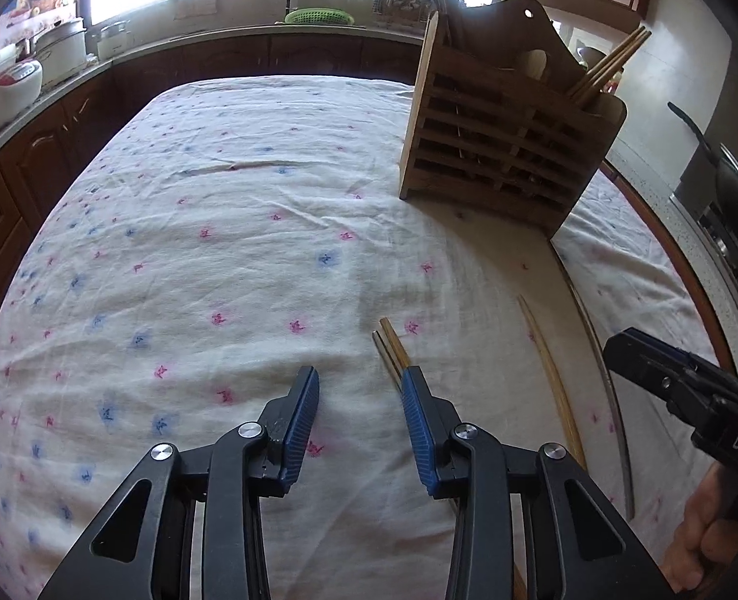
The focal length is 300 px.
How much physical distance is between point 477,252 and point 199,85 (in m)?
0.471

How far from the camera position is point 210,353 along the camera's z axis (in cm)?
12.3

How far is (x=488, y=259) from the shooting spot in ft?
0.622

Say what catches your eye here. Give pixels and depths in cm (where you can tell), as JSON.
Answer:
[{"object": "green basket", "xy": [319, 15]}, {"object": "slatted wooden utensil holder", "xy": [499, 138], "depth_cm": 16.5}, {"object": "tablecloth", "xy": [224, 270], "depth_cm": 15.0}, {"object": "pan", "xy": [726, 171]}]

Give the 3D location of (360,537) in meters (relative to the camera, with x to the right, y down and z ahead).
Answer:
(-0.002, 0.090, 0.090)

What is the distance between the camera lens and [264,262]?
6.17 inches

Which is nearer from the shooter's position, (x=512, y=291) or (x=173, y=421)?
(x=173, y=421)

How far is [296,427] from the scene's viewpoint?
0.083 meters

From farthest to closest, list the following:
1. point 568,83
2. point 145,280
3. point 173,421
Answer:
point 568,83
point 145,280
point 173,421

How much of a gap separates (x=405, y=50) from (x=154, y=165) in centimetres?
114.2

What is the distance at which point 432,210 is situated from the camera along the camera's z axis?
0.209 metres

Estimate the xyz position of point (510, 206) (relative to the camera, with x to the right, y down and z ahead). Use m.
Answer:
(0.110, -0.072, 0.209)

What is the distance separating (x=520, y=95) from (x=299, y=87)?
0.329 m

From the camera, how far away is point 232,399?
0.371ft

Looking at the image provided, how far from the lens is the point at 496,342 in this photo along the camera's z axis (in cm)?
15.2

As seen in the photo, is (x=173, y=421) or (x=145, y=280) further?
(x=145, y=280)

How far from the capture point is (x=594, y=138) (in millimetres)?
146

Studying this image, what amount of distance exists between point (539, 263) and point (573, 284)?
0.035m
